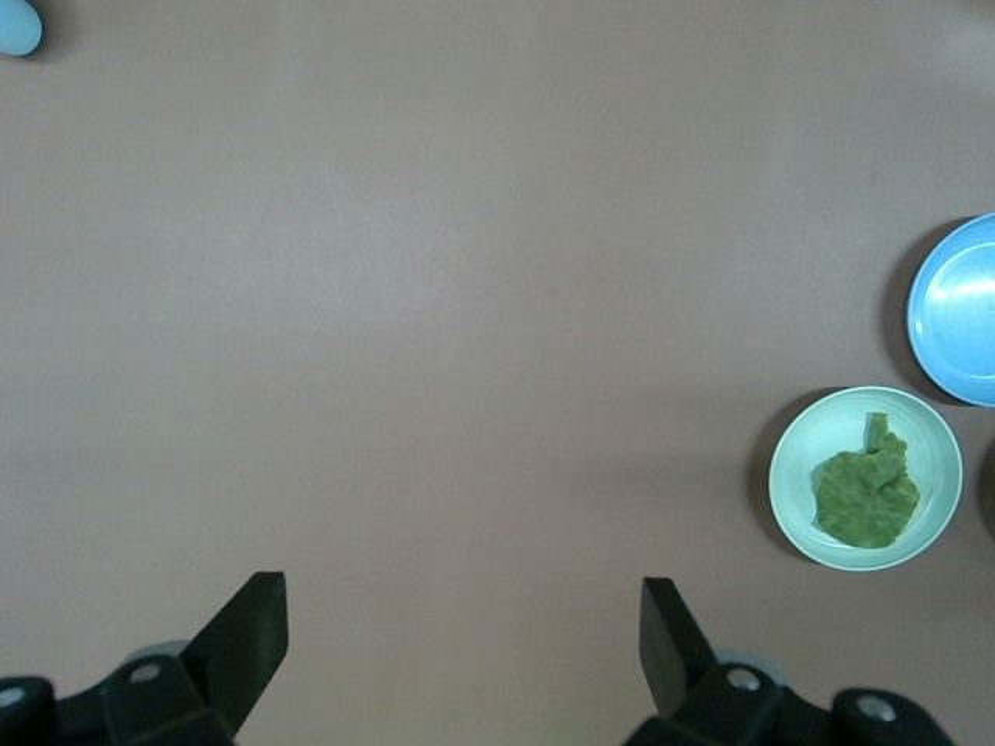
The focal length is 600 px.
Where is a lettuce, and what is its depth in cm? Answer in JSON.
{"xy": [865, 491], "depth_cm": 63.2}
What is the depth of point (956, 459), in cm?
61.4
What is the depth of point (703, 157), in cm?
62.3
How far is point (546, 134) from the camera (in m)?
0.627
